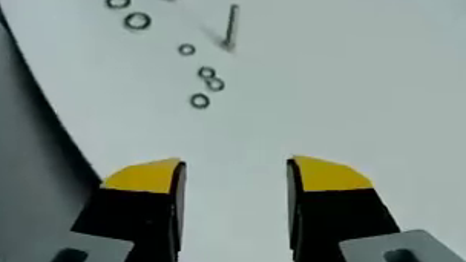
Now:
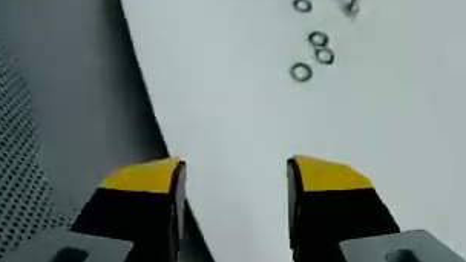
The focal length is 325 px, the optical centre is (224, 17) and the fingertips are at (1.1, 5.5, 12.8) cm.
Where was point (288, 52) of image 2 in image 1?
[183, 88]
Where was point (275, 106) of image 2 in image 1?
[185, 132]
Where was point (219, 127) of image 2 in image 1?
[143, 158]
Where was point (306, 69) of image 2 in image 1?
[204, 98]
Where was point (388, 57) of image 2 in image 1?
[270, 74]
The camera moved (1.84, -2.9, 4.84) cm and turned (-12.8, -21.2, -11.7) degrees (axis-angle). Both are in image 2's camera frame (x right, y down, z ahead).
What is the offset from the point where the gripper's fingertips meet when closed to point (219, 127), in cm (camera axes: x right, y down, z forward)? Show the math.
In image 1: (143, 158)
Lens distortion: too large to triangulate
Depth by eye: about 24.4 cm
Right of the camera: about -0.3 cm
Down from the camera: about 8.7 cm
Offset = (right, down, depth) - fingertips = (-0.3, 8.7, 24.4) - (1.1, 5.5, 12.8) = (-1.4, 3.2, 11.6) cm
Between the fingers? no
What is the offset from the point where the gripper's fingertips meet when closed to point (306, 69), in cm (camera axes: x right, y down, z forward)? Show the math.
In image 1: (204, 98)
Lens distortion: small
With the camera's turn undone = (204, 98) rotated by (12.8, 21.2, 11.7) degrees = (317, 32)
Parallax in y = 32 - 69 = -37 px
Pixels from centre = 32 - 17 = 15 px
Depth = (focal length * move down - pixels from centre * move ahead) / parallax = (325 * (-2.9) - 15 * 4.84) / (-37) = (-942.5 - 72.6) / (-37) = -1015.1 / (-37) = 27.4 cm
Right of the camera: about 7.2 cm
Down from the camera: about 4.5 cm
Offset = (right, down, depth) - fingertips = (7.2, 4.5, 27.4) - (1.1, 5.5, 12.8) = (6.1, -1.0, 14.6) cm
Between the fingers? no
